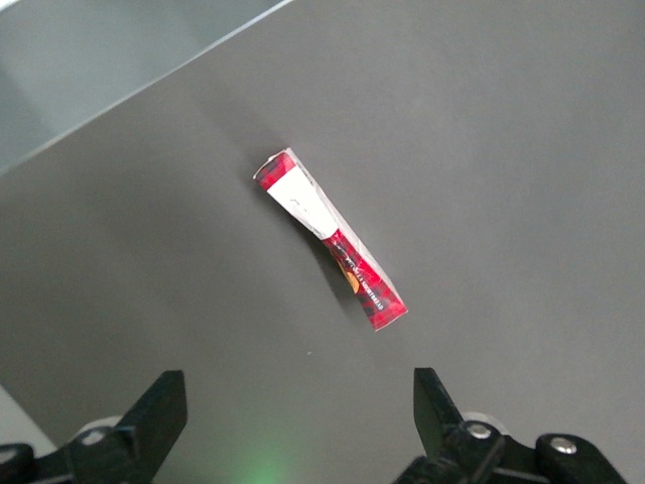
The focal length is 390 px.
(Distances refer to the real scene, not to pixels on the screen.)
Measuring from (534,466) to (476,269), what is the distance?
0.447m

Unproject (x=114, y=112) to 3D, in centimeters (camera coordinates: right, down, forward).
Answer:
(-24.7, -15.8, 45.5)

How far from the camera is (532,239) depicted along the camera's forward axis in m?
0.505

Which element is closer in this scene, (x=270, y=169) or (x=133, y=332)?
(x=270, y=169)

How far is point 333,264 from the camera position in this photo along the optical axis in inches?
20.21

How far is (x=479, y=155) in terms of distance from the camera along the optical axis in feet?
1.557

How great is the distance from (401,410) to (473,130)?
15.90 inches

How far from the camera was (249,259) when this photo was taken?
51.0 centimetres

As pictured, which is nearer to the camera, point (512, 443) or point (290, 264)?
point (512, 443)

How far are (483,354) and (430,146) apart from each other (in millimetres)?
302

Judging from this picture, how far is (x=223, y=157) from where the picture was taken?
47.3 centimetres

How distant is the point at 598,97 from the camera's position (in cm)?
45.7

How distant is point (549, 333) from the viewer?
544mm

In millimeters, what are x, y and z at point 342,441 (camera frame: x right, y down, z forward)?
(25, 295, 593)

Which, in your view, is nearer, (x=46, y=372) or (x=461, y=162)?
(x=461, y=162)

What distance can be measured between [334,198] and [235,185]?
0.404 feet

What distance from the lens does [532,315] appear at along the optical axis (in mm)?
536
